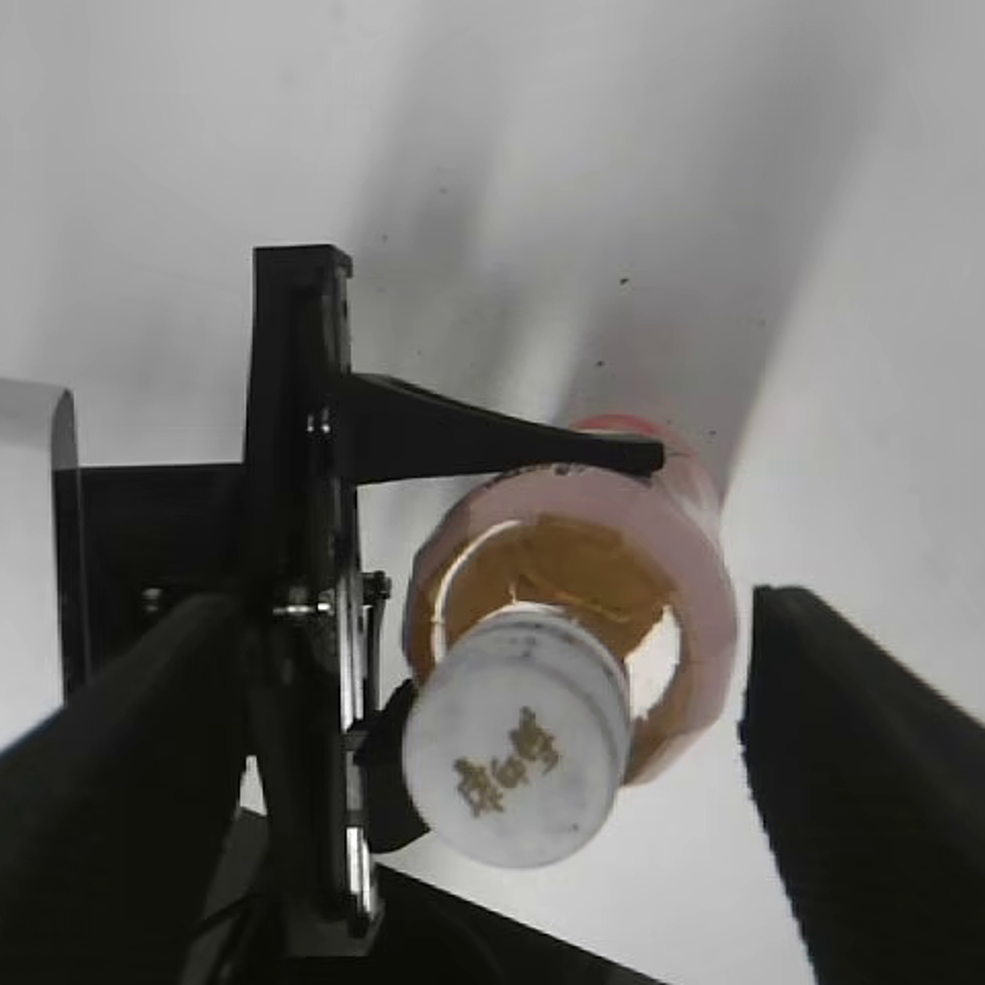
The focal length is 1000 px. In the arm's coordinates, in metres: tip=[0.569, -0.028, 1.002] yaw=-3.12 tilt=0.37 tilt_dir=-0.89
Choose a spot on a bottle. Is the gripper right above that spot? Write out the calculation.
Bottle: pixel (569, 624)
Going straight down, the gripper lands at: (515, 639)
Error right in the image ~ 0.005 m
Error up in the image ~ -0.001 m
Image right, in the arm's axes = (cos(yaw), sin(yaw)) = (cos(-3.12), sin(-3.12)) = (-1.000, -0.022)
Image up, in the arm's axes = (-sin(yaw), cos(yaw)) = (0.022, -1.000)
Move = error right * image right + error up * image up = 0.005 * (-1.000, -0.022) + (-0.001) * (0.022, -1.000) = (-0.005, 0.001) m
Goal = tip + move = (0.569, -0.028) + (-0.005, 0.001) = (0.564, -0.027) m
Distance to move = sqrt((-0.005)**2 + 0.001**2) = 0.005 m
Lined up (within 0.02 m)? 0.005 < 0.02, so yes
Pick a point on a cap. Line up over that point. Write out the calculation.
Cap: pixel (518, 727)
Going straight down, the gripper lands at: (515, 639)
Error right in the image ~ 0.001 m
Error up in the image ~ -0.010 m
Image right, in the arm's axes = (cos(yaw), sin(yaw)) = (cos(-3.12), sin(-3.12)) = (-1.000, -0.022)
Image up, in the arm's axes = (-sin(yaw), cos(yaw)) = (0.022, -1.000)
Move = error right * image right + error up * image up = 0.001 * (-1.000, -0.022) + (-0.010) * (0.022, -1.000) = (-0.001, 0.010) m
Goal = tip + move = (0.569, -0.028) + (-0.001, 0.010) = (0.568, -0.018) m
Distance to move = sqrt((-0.001)**2 + 0.010**2) = 0.010 m
Lined up to begin with (within 0.02 m)? 0.010 < 0.02, so yes
